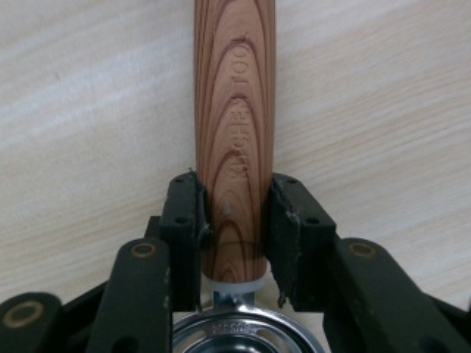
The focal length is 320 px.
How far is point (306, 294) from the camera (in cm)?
8.1
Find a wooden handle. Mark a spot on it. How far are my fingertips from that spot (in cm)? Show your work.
Where the fingertips would meet: at (234, 197), depth ≈ 11.4 cm
Wooden handle: at (234, 22), depth ≈ 8.7 cm
Ahead = object depth − fingertip depth = 8.7 − 11.4 = -2.7 cm
Right of the fingertips ≈ -0.2 cm
Down from the fingertips ≈ -5.0 cm
Distance = √(ahead² + right² + down²) = √((-2.7)² + (-0.2)² + (-5.0)²) = 5.7 cm
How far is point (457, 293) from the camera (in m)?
0.144
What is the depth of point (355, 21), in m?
0.130
